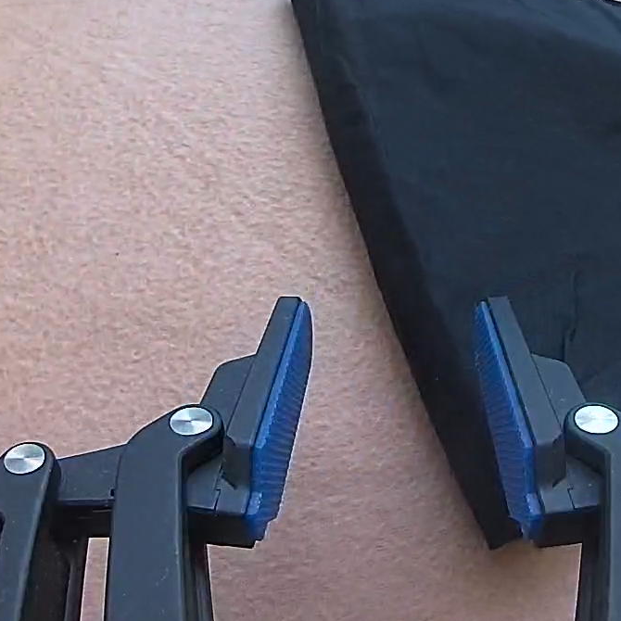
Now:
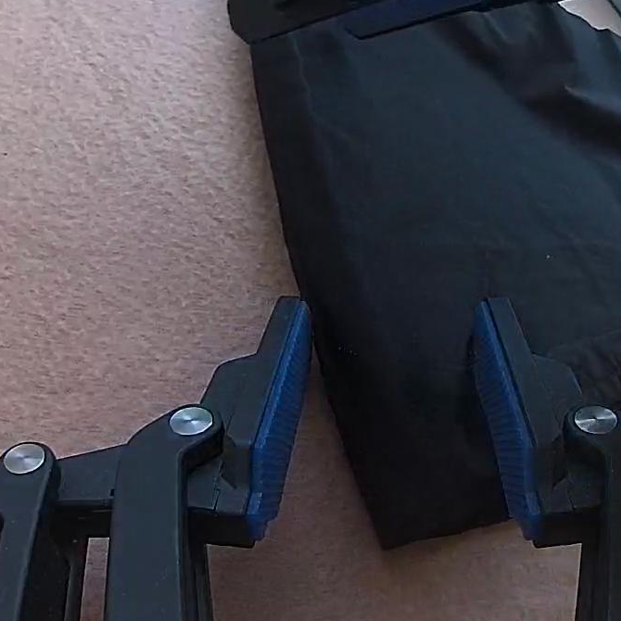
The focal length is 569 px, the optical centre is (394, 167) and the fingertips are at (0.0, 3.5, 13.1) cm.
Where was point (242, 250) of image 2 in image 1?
[340, 301]
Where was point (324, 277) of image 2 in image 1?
[417, 315]
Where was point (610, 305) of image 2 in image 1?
out of view
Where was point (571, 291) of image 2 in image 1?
out of view
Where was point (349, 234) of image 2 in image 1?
[435, 272]
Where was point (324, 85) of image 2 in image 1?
[396, 134]
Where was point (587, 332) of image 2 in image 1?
out of view
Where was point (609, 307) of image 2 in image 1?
out of view
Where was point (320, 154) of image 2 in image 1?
[397, 199]
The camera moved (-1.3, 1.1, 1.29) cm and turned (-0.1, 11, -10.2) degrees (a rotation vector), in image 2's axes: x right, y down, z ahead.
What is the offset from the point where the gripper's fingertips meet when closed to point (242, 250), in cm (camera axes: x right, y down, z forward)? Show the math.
Match in image 1: (340, 301)
Lens distortion: too large to triangulate
Depth by eye ≈ 14.2 cm
Right of the camera ≈ -3.9 cm
Down from the camera ≈ 2.2 cm
Offset = (right, down, depth) − fingertips = (-3.9, 2.2, 14.2) − (0.0, 3.5, 13.1) = (-3.9, -1.3, 1.1) cm
Would closing now pinch that exact spot? maybe
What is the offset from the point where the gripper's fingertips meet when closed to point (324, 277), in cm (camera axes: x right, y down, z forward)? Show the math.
Match in image 1: (417, 315)
Lens distortion: small
Corrected for the turn = (417, 315) rotated by (0.1, -11, 10.2) degrees = (281, 308)
Parallax in x = 281 − 324 = -43 px
Pixels from centre = 281 − 394 = -113 px
Depth = (focal length × move right − pixels from centre × move ahead) / parallax = (569 × (-1.3) − (-113) × 1.29) / (-43) = (-739.7 − (-145.77)) / (-43) = -593.93 / (-43) = 13.8 cm
Right of the camera = (x − centre x) × depth / focal length = (324 − 394) × 13.8 / 569 = -1.7 cm
Down from the camera = (y − centre y) × depth / focal length = (277 − 167) × 13.8 / 569 = 2.7 cm
Offset = (right, down, depth) − fingertips = (-1.7, 2.7, 13.8) − (0.0, 3.5, 13.1) = (-1.7, -0.8, 0.7) cm
Would closing now pinch that exact spot? maybe
